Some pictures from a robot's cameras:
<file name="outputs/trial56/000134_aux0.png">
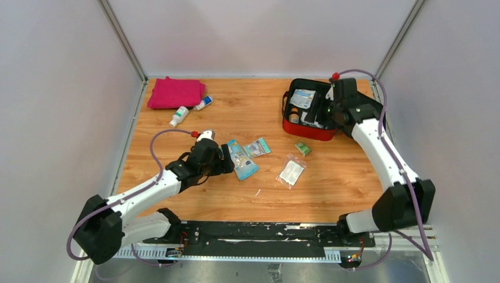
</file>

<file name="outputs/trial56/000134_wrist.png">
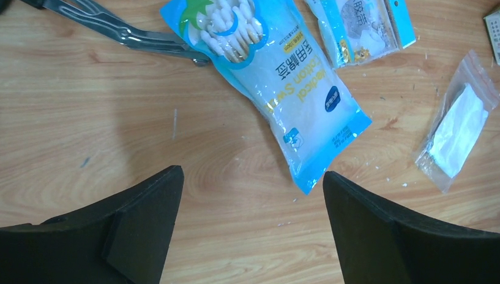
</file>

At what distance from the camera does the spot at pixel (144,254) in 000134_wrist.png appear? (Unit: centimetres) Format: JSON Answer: {"value_cm": 10.3}
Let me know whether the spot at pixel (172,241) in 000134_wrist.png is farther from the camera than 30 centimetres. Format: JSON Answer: {"value": false}
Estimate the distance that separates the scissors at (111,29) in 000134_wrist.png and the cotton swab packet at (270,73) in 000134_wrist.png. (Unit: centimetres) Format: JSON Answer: {"value_cm": 10.7}
